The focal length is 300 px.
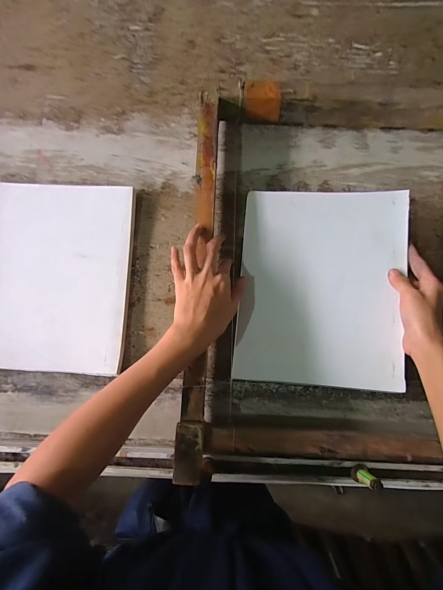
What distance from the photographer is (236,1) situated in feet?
1.878

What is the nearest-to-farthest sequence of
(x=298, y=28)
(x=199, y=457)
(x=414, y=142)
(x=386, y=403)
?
(x=199, y=457) → (x=386, y=403) → (x=414, y=142) → (x=298, y=28)

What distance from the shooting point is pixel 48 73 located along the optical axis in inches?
20.83

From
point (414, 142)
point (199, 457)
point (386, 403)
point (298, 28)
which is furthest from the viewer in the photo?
point (298, 28)

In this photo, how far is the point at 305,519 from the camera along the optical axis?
103.7cm

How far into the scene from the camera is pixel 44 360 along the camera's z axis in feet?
1.289

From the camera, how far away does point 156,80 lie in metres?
0.532

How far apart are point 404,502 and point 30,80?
60.08 inches

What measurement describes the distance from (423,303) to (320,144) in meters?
0.292

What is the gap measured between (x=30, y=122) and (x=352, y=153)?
0.500 metres

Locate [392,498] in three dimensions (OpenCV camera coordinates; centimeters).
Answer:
(63.8, 76.8, 98.5)

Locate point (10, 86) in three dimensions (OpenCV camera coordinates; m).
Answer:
(-0.331, -0.314, 0.524)

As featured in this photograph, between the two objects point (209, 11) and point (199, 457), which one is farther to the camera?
point (209, 11)

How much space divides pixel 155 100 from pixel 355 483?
2.049 feet

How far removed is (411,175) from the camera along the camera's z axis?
1.594 feet

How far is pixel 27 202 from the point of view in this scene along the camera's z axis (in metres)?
0.457

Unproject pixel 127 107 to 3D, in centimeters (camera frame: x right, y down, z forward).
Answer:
(-14.8, -28.3, 52.0)

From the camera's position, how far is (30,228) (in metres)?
0.441

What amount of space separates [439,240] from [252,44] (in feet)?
1.414

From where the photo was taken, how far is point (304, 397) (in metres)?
0.392

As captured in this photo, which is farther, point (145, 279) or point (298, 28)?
point (298, 28)

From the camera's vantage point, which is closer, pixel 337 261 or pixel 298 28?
pixel 337 261

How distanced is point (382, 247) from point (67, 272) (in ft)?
1.436
